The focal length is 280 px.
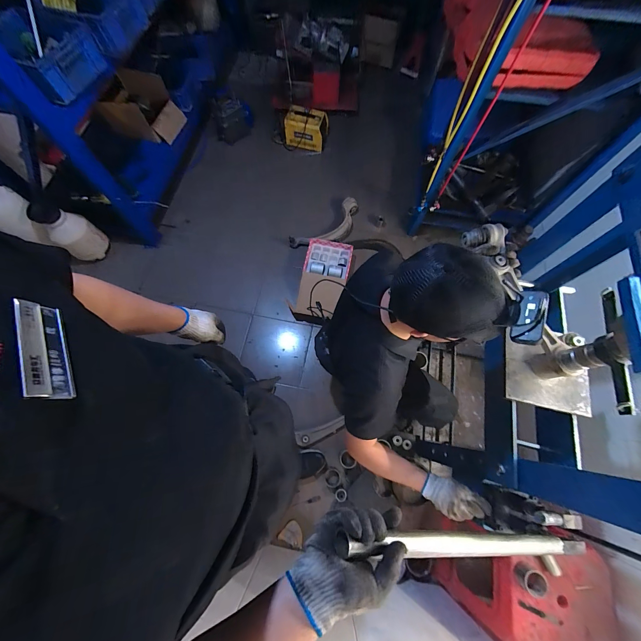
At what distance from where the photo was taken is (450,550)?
42.7 cm

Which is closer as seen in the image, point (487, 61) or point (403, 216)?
point (487, 61)

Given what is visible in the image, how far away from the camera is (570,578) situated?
0.726 m

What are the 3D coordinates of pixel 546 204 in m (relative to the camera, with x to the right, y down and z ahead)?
(0.981, -0.503, 1.216)

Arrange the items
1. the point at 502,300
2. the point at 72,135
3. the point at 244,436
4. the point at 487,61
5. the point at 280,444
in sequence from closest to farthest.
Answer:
the point at 244,436 < the point at 280,444 < the point at 502,300 < the point at 487,61 < the point at 72,135

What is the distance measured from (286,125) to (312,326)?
4.030ft

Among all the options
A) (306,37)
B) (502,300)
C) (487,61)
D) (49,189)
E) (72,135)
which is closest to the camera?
(502,300)

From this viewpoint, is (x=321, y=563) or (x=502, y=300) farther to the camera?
(x=502, y=300)

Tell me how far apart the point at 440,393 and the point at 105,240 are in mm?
1834

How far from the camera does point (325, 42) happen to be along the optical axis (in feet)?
5.397

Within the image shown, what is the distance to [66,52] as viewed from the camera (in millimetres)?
1030

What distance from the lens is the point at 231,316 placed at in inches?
57.09

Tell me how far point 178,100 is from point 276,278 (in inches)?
46.84

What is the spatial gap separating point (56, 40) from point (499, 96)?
1.557 m

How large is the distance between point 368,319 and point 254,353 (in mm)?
827

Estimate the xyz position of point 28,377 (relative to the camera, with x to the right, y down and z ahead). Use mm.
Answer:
(-163, 32, 156)

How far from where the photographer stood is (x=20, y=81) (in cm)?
86.1

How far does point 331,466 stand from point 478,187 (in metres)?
1.472

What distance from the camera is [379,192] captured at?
158.6cm

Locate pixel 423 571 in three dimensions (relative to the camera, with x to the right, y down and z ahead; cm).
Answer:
(35.6, 87.0, 97.2)

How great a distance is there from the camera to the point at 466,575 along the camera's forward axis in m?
0.886

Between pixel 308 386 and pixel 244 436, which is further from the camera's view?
pixel 308 386

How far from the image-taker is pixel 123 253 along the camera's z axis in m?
1.592
